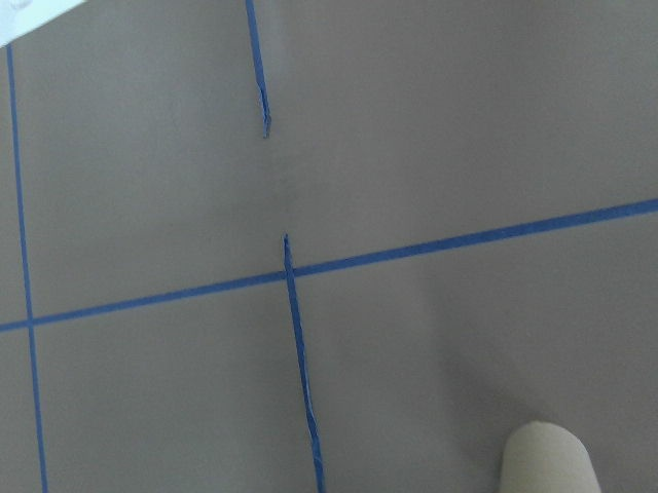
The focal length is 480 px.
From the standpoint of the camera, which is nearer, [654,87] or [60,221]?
[654,87]

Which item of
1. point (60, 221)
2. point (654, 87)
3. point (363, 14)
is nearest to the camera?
point (654, 87)

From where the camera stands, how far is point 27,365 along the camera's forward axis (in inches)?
22.97

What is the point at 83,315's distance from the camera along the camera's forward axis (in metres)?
0.553

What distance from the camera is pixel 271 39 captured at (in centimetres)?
47.6

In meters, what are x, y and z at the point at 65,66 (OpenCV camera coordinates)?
(-0.321, -0.231, 0.588)

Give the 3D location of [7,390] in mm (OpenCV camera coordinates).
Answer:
(-394, 167, 593)

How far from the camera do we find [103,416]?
52.8cm

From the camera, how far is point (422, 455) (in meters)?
0.395

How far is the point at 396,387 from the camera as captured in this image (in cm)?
41.1

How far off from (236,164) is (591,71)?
0.317 metres

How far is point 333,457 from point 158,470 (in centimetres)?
19.5

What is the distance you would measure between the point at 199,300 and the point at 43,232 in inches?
9.45

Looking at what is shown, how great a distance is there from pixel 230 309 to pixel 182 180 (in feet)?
0.480

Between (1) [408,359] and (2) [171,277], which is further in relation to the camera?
(2) [171,277]

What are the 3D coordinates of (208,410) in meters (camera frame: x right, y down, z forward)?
(-0.121, 0.156, 0.486)

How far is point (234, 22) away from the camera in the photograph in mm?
492

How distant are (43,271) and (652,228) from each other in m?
0.621

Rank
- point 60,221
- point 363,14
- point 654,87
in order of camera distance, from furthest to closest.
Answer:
point 60,221, point 363,14, point 654,87

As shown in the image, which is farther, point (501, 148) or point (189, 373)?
point (189, 373)

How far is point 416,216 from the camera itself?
1.344 feet

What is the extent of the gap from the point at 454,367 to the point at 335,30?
0.320 meters

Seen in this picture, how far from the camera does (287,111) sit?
0.464 meters
